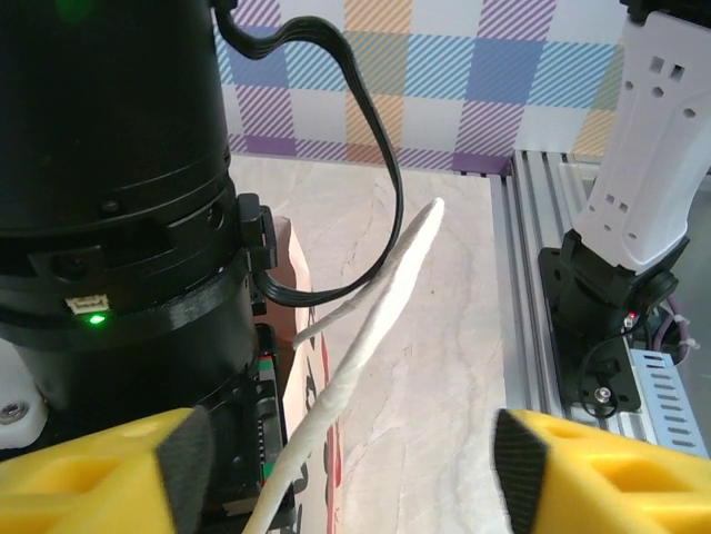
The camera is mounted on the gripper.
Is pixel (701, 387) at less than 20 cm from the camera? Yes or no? No.
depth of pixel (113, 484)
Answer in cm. About 6.2 cm.
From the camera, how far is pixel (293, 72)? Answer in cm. About 64.6 cm.
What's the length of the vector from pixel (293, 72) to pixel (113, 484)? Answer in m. About 0.669 m.
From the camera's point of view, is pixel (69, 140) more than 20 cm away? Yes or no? No.
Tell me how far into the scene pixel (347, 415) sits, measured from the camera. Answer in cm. About 40.6 cm.
